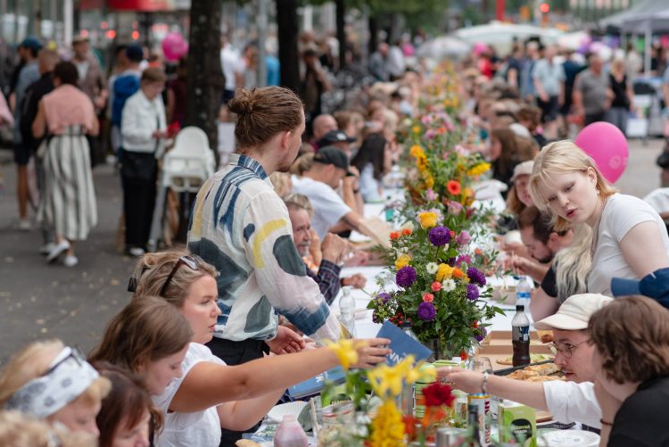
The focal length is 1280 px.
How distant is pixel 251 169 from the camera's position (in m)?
4.82

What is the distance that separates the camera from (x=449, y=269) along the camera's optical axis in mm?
4884

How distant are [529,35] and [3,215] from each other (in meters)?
34.7

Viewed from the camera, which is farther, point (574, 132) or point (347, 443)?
point (574, 132)

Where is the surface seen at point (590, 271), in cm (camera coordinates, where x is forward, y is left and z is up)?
(521, -104, -20)

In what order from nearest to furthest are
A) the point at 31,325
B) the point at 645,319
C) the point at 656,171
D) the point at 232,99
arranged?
the point at 645,319, the point at 232,99, the point at 31,325, the point at 656,171

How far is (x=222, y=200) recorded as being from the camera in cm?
478

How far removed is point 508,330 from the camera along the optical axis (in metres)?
6.15

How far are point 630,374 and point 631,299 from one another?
20 cm

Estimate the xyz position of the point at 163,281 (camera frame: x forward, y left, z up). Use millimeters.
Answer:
(4352, 580, -197)

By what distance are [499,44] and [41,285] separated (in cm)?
4446

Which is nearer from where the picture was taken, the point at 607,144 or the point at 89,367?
the point at 89,367

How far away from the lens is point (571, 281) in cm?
573

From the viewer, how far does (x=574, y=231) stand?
6457 millimetres

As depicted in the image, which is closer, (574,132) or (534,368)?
(534,368)

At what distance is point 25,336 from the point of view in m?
9.42

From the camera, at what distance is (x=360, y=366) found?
3.70m

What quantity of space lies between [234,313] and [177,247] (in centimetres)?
34

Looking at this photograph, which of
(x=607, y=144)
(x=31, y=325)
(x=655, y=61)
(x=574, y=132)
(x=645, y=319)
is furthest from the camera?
(x=655, y=61)

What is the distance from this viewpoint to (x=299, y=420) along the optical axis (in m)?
4.62

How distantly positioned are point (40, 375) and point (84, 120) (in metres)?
8.78

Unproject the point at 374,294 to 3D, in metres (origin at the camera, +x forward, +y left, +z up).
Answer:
(5.03, -0.16, -0.28)

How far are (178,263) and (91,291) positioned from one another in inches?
271
